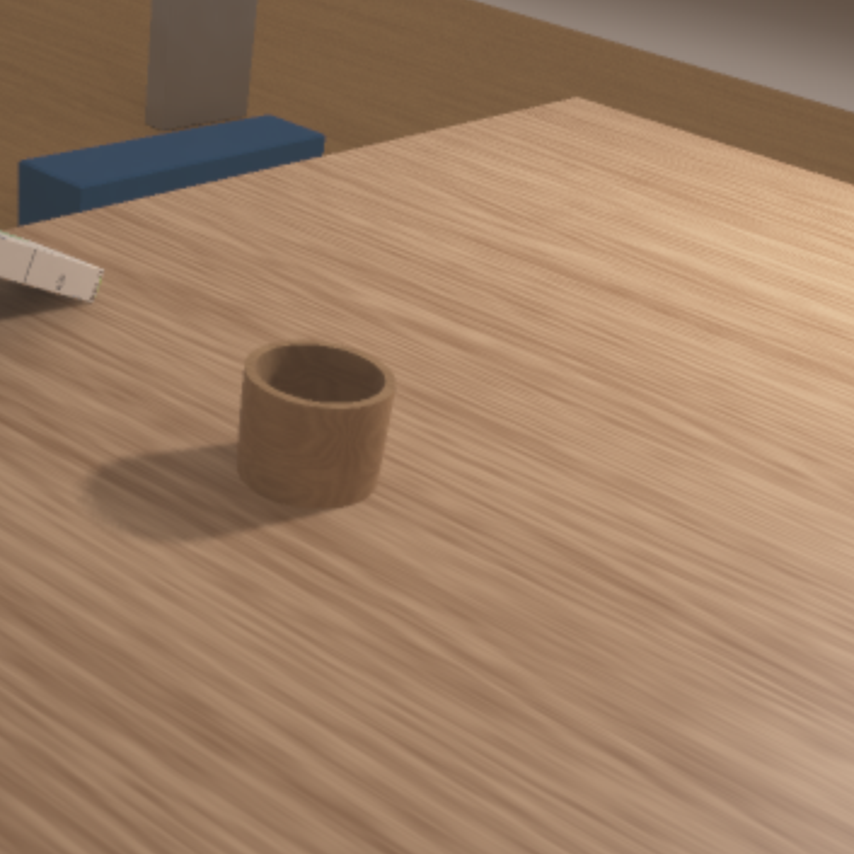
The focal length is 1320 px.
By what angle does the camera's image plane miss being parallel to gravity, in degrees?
approx. 27 degrees

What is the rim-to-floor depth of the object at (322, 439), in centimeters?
approx. 3.5 cm

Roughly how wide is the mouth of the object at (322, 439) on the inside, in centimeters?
approx. 4.6 cm

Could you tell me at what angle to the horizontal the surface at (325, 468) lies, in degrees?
approx. 88 degrees

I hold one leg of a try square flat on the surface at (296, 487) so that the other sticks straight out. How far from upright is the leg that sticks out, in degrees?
approx. 88 degrees

